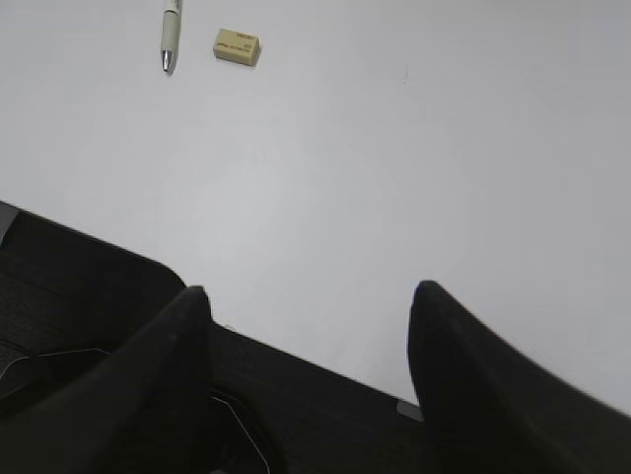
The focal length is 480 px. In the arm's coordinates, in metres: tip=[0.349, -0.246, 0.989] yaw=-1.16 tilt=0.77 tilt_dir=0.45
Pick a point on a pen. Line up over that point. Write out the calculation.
Pen: pixel (170, 43)
Where the gripper would land: (319, 364)
Offset right in the picture ≈ -0.114 m
Offset up in the picture ≈ 0.245 m
Picture right, in the arm's axes = (cos(yaw), sin(yaw)) = (cos(-1.16), sin(-1.16)) = (0.399, -0.917)
Picture up, in the arm's axes = (-sin(yaw), cos(yaw)) = (0.917, 0.399)
Move = offset right × picture right + offset up × picture up = -0.114 × (0.399, -0.917) + 0.245 × (0.917, 0.399) = (0.179, 0.202) m
New position = tip + move = (0.349, -0.246) + (0.179, 0.202) = (0.528, -0.044) m
Length of the move = √(0.179² + 0.202²) = 0.270 m
Lined up already (within 0.02 m)? 0.270 ≥ 0.02, so no
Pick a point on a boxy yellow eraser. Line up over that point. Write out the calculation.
Boxy yellow eraser: pixel (233, 46)
Where the gripper would land: (319, 364)
Offset right in the picture ≈ -0.063 m
Offset up in the picture ≈ 0.240 m
Picture right, in the arm's axes = (cos(yaw), sin(yaw)) = (cos(-1.16), sin(-1.16)) = (0.399, -0.917)
Picture up, in the arm's axes = (-sin(yaw), cos(yaw)) = (0.917, 0.399)
Move = offset right × picture right + offset up × picture up = -0.063 × (0.399, -0.917) + 0.240 × (0.917, 0.399) = (0.195, 0.154) m
New position = tip + move = (0.349, -0.246) + (0.195, 0.154) = (0.544, -0.092) m
Length of the move = √(0.195² + 0.154²) = 0.248 m
Lined up already (within 0.02 m)? 0.248 ≥ 0.02, so no
